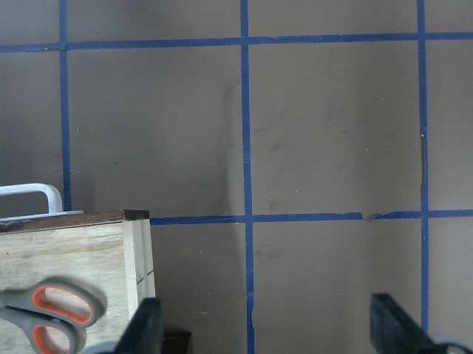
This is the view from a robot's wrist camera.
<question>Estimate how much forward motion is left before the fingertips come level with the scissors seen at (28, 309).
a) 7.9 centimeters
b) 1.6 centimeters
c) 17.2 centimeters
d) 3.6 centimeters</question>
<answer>c)</answer>
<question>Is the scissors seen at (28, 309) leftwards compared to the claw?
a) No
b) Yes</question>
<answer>b)</answer>
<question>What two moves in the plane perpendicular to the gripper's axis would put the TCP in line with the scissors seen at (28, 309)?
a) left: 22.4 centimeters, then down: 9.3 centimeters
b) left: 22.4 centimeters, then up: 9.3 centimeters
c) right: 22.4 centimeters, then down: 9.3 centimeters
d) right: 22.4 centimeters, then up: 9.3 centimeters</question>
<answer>a)</answer>
